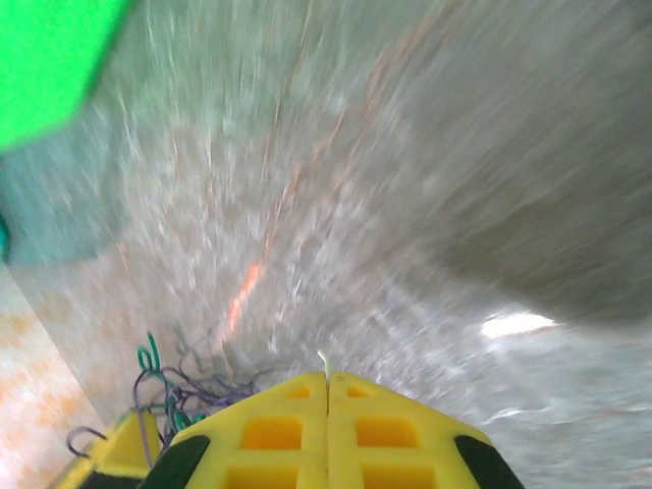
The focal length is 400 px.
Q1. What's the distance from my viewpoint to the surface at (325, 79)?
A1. 10.2 cm or so.

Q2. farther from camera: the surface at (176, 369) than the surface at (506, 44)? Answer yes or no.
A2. yes

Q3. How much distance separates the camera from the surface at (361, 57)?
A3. Maybe 9.3 cm.

